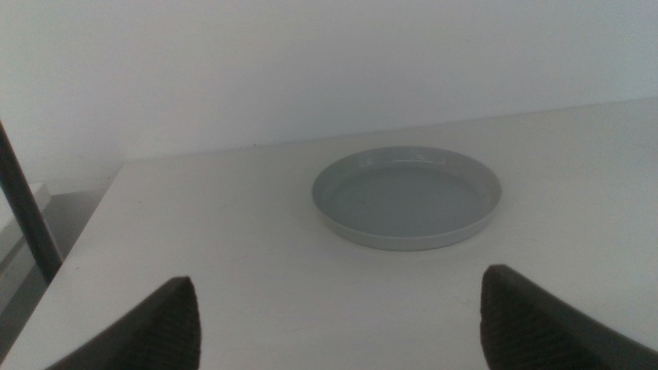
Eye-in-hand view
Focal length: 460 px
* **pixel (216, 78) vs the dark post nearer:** The dark post.
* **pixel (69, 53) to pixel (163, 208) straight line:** 9.2 in.
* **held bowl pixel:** Not in frame.
